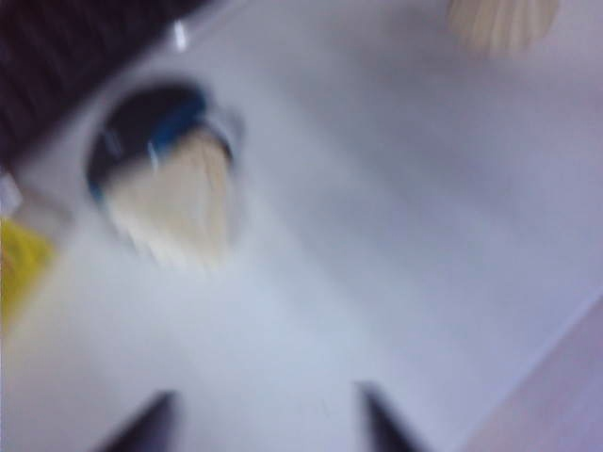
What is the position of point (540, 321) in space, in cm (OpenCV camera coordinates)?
(10.9, 4.5, 20.4)

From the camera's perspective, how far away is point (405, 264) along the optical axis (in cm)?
22.7

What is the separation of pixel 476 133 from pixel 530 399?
0.505ft

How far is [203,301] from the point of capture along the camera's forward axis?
0.24 meters

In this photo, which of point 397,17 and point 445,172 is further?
point 397,17

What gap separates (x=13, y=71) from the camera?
310mm

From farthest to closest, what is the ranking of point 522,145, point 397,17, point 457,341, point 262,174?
point 397,17
point 262,174
point 522,145
point 457,341

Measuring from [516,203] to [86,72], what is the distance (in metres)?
0.28

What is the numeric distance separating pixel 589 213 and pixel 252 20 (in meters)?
0.25

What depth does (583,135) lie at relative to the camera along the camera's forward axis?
0.23 meters

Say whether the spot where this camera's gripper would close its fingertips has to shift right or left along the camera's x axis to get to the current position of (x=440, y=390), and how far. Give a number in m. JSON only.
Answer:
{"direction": "right", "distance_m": 0.071}

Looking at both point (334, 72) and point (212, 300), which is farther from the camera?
point (334, 72)

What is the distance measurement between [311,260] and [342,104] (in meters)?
0.10

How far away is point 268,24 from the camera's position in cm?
31.1

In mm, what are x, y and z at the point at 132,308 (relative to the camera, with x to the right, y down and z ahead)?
(-104, 48, 252)

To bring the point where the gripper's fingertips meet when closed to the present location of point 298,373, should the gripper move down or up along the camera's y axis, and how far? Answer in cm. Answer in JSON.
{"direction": "down", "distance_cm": 3.7}

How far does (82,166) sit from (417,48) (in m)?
0.24

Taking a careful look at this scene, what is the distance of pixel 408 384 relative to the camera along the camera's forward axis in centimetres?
20.6

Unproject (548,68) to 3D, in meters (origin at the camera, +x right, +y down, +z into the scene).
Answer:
(0.139, -0.092, 0.249)

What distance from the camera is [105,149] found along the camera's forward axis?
0.25 m

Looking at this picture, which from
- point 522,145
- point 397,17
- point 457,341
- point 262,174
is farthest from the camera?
point 397,17

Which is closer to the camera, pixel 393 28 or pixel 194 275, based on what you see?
pixel 194 275

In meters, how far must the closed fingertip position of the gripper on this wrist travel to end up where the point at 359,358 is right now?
0.13

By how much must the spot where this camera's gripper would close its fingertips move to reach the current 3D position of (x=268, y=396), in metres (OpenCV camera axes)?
(-0.012, 0.048, 0.122)

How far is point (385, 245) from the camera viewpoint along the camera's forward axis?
0.23 m

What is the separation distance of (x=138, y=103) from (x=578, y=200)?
0.840ft

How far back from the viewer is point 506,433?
23.9cm
